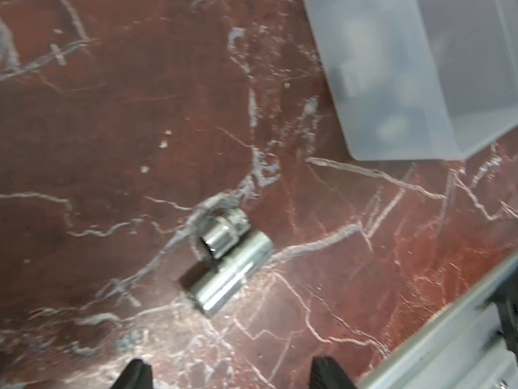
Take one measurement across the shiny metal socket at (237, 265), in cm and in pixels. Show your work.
Physical span ~ 4.8 cm
Opposite edges: (198, 305), (267, 236)
Span in the image = sqrt((267 - 198)**2 + (305 - 236)**2) = 98 px
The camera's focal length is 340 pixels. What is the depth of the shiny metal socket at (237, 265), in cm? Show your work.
Depth = focal length * physical span / span in the image = 340 * 4.8 / 98 = 16.7 cm
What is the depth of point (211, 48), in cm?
18.8
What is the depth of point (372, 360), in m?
0.227
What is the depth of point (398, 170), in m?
0.254
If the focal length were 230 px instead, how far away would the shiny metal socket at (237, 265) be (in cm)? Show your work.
Depth = focal length * physical span / span in the image = 230 * 4.8 / 98 = 11.3 cm
